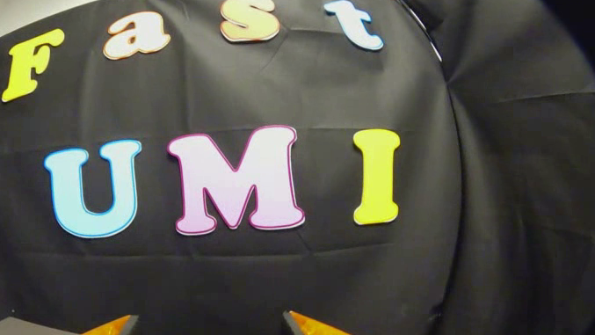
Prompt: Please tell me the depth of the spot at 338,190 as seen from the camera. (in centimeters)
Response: 83.2 cm

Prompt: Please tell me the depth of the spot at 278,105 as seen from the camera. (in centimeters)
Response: 84.2 cm

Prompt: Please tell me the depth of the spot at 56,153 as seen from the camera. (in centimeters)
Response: 66.6 cm

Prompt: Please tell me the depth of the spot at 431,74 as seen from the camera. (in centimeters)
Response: 97.3 cm

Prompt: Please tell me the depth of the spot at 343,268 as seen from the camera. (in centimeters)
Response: 79.8 cm

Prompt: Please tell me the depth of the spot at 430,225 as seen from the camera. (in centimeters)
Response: 86.7 cm

